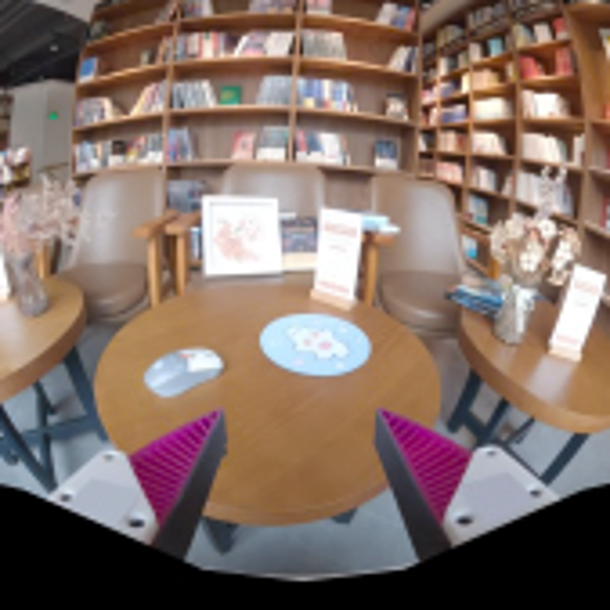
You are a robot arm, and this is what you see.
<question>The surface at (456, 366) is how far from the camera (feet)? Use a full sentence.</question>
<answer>The range from the camera to the surface at (456, 366) is 4.7 ft.</answer>
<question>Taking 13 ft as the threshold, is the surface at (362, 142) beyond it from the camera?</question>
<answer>no</answer>
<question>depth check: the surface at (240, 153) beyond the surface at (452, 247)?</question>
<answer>yes</answer>
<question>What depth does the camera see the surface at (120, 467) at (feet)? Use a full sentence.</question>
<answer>From the viewpoint of this photo, the surface at (120, 467) is 0.3 ft away.</answer>
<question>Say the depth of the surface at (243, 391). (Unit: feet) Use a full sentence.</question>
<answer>The surface at (243, 391) has a depth from the camera of 1.5 ft.</answer>
